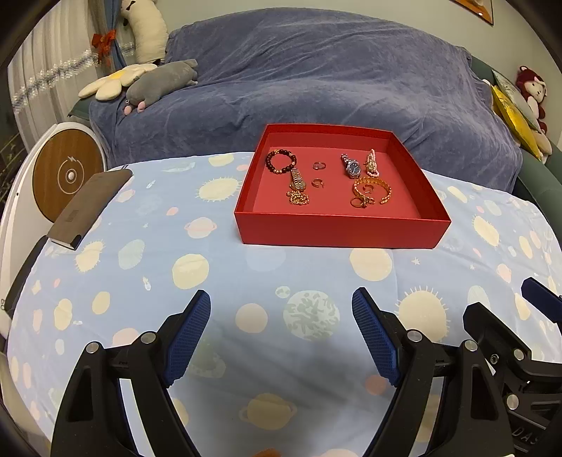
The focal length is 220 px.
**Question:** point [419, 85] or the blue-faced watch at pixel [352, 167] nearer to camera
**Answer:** blue-faced watch at pixel [352, 167]

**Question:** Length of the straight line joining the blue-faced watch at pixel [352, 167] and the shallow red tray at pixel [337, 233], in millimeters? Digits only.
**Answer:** 151

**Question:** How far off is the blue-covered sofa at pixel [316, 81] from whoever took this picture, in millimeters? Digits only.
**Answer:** 780

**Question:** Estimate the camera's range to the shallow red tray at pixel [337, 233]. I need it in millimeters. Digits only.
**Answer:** 220

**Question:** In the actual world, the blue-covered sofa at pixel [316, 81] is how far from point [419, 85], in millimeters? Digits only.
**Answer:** 560

